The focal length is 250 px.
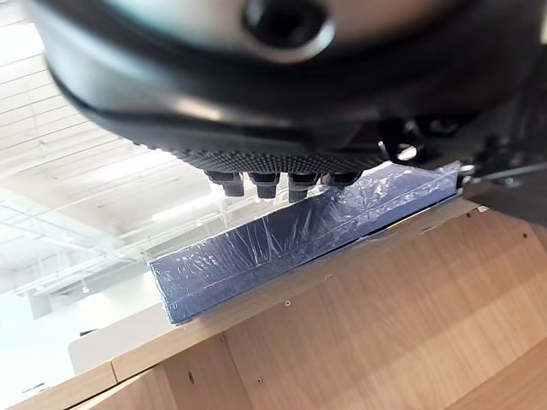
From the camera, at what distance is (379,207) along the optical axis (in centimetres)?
15.3

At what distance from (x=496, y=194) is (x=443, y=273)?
44.4cm

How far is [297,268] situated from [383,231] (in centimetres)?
6.0

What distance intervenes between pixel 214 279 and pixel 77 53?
11.6 cm

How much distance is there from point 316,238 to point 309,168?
0.078m

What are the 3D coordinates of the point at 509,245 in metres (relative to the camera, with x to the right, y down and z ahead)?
(0.400, 0.049, 0.448)

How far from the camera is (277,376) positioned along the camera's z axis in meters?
0.367

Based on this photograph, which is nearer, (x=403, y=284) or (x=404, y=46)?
(x=404, y=46)

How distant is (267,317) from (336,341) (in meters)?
0.116

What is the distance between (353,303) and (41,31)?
42.6cm

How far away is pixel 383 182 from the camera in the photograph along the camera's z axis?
0.510ft

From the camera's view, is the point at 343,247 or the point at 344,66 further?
the point at 343,247

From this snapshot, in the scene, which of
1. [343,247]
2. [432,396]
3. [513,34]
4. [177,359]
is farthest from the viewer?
[432,396]

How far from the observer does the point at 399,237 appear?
7.54 inches

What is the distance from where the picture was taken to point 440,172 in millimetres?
154

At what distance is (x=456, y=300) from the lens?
42.7cm

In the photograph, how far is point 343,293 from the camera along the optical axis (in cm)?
40.4

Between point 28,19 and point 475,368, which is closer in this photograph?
point 28,19

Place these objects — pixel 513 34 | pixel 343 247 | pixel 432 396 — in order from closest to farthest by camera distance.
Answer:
pixel 513 34 → pixel 343 247 → pixel 432 396

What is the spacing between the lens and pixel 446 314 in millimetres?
422

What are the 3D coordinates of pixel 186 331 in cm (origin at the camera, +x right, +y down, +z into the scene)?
(-6.9, 8.1, 18.2)

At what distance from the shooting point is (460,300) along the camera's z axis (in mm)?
428

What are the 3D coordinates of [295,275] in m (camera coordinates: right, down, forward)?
(0.008, 0.038, 0.168)
